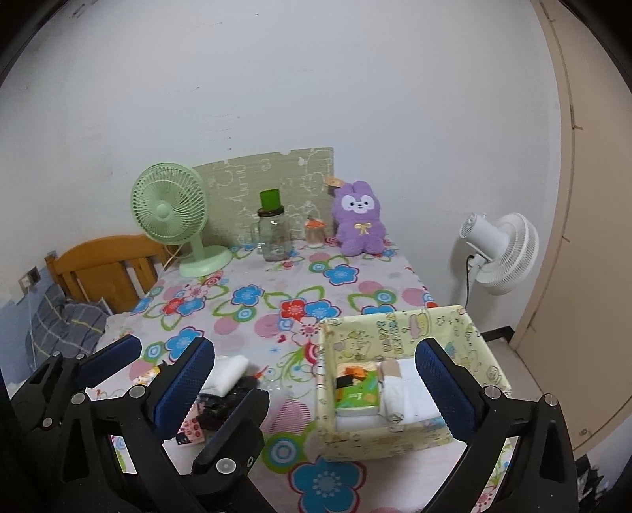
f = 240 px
The z-distance from the camera to pixel (259,277) is 59.4 centimeters.
Out of pixel (285,337) and pixel (158,232), closest to the camera is pixel (285,337).
The distance between the lens and pixel (484,416) is 5.5 centimeters.
The depth of pixel (178,226) is 51.8 centimeters.
